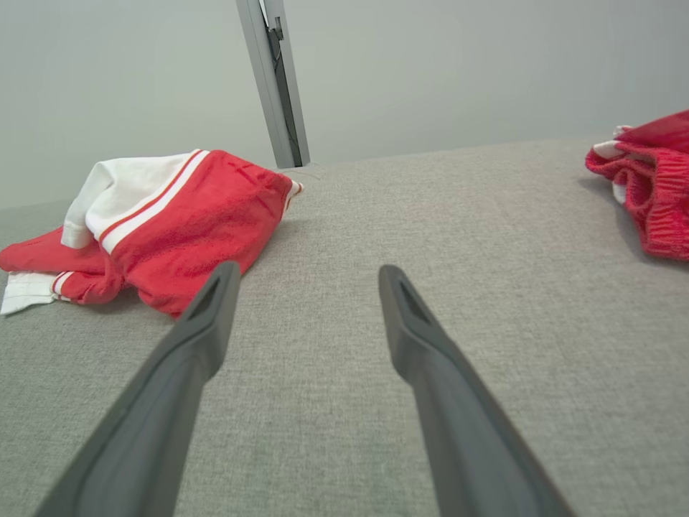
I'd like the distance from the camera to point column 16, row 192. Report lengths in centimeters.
The camera is 74.8 centimeters from point column 16, row 192.
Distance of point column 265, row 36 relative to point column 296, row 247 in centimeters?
Straight line: 51.1 centimeters.
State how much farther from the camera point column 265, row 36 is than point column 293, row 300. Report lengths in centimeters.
Roughly 37.4 centimeters farther from the camera.
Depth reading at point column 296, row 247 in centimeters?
It's roughly 26.4 centimeters from the lens.
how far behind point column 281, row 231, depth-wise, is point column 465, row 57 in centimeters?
It's 31.6 centimeters farther away.
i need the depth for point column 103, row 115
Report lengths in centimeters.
Depth: 65.1 centimeters.
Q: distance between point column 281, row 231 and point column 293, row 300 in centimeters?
They're about 8.3 centimeters apart.
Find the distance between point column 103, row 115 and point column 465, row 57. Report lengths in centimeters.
Around 68.8 centimeters, point to point.
